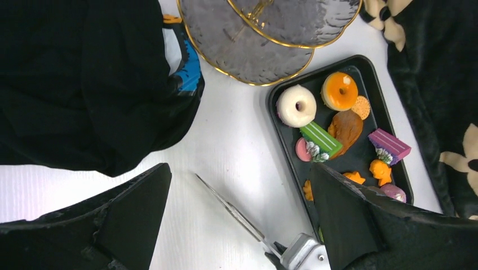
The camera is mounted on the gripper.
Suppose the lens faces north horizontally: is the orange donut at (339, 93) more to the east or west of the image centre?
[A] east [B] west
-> A
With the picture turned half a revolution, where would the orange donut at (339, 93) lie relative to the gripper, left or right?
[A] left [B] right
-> A
